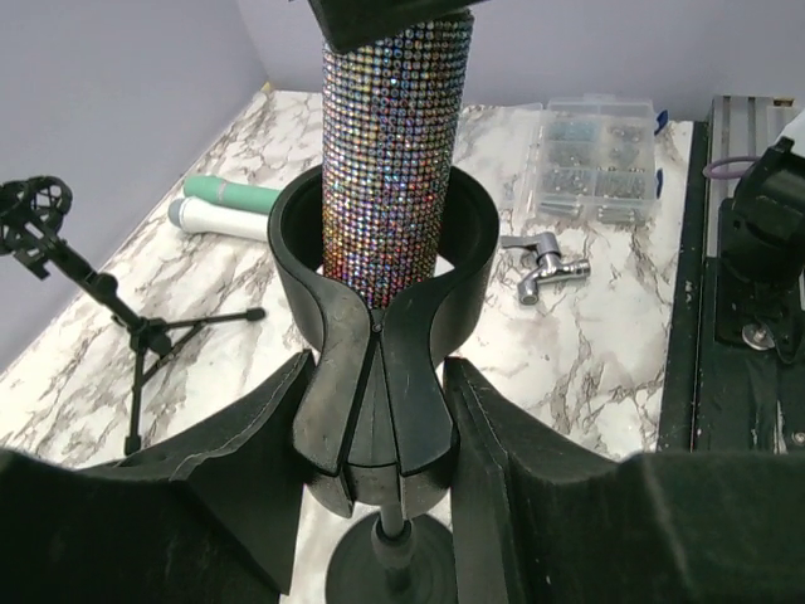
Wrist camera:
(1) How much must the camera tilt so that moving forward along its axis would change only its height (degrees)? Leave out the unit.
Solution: 38
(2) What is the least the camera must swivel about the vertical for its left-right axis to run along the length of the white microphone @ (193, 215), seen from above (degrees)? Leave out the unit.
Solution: 16
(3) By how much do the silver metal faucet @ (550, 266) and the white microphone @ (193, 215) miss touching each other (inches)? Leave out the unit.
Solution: 12
